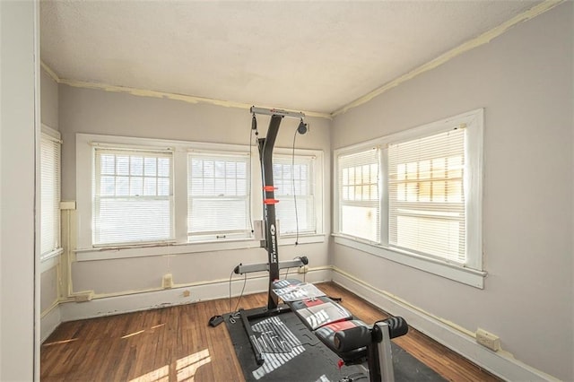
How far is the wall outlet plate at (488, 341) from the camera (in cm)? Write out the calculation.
Edges: (475, 333), (500, 346)
Actual size ≈ 21.3 cm
Size in pixels = sqrt((500 - 475)^2 + (346 - 333)^2) = 28 px
Focal length ≈ 260 px
Depth = focal length * actual size / size in pixels = 260 * 21.3 / 28 = 197.8 cm
